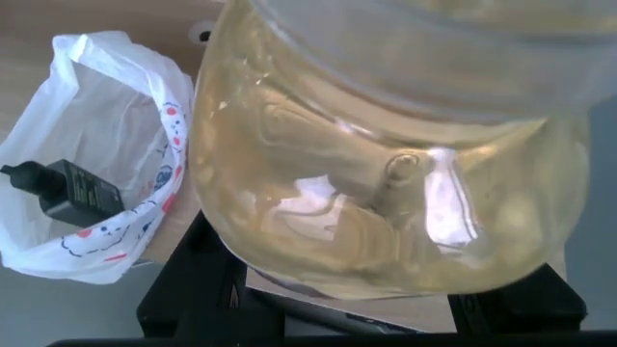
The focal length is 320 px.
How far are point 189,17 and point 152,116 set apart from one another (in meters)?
0.253

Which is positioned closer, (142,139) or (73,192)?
(73,192)

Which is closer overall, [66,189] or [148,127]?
[66,189]

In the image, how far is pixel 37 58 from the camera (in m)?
0.593

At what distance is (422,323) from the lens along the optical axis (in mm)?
370

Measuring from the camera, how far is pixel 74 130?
0.471 m

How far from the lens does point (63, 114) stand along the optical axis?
0.461 meters

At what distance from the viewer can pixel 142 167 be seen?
0.469 m

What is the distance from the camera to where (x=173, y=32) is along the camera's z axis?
605mm

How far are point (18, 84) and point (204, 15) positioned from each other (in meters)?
0.358

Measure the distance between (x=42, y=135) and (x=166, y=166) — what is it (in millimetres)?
168

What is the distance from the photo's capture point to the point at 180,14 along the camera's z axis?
0.626m

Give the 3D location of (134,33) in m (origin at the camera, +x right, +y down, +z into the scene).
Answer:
(-0.338, -0.271, 0.608)

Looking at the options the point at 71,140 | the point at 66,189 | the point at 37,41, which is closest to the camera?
the point at 66,189

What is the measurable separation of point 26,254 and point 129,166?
0.160 m

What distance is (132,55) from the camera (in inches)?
15.90

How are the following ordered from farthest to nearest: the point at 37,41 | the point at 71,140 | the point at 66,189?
the point at 37,41, the point at 71,140, the point at 66,189

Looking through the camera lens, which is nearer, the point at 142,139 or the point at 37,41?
the point at 142,139

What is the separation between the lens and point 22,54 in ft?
1.970

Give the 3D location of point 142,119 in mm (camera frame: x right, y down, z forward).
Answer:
(-259, -83, 490)

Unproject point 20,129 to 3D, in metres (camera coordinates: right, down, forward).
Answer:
(-0.389, -0.058, 0.422)

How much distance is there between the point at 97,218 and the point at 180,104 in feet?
0.580

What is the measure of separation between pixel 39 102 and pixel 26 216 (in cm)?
19.3
